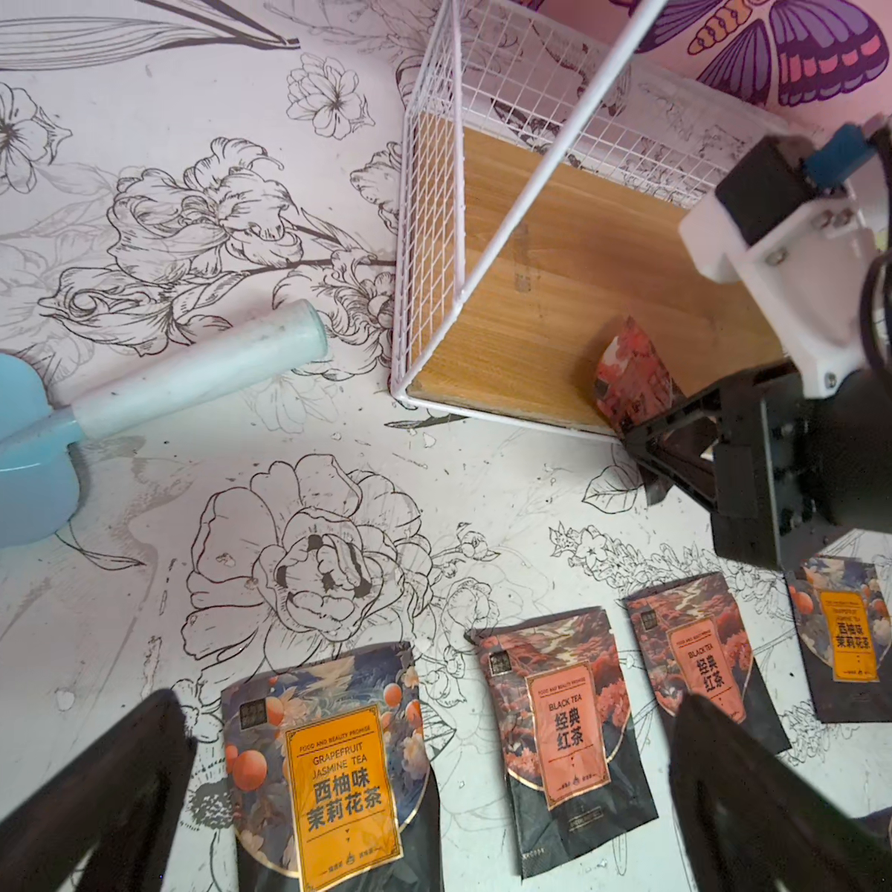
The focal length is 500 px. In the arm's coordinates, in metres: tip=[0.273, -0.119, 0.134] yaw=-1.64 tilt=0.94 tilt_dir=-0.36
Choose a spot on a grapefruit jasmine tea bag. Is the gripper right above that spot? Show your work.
Grapefruit jasmine tea bag: at (340, 780)
Where the gripper would land: (323, 697)
Error right in the image ≈ 0.008 m
Error up in the image ≈ -0.027 m
Image right, in the arm's axes = (cos(yaw), sin(yaw)) = (cos(-1.64), sin(-1.64)) = (-0.069, -0.998)
Image up, in the arm's axes = (-sin(yaw), cos(yaw)) = (0.998, -0.069)
Move = error right × image right + error up × image up = 0.008 × (-0.069, -0.998) + (-0.027) × (0.998, -0.069) = (-0.027, -0.006) m
Target = tip + move = (0.273, -0.119) + (-0.027, -0.006) = (0.246, -0.125) m
Length of the move = √((-0.027)² + (-0.006)²) = 0.028 m
Lined up (within 0.02 m)? 0.028 ≥ 0.02, so no
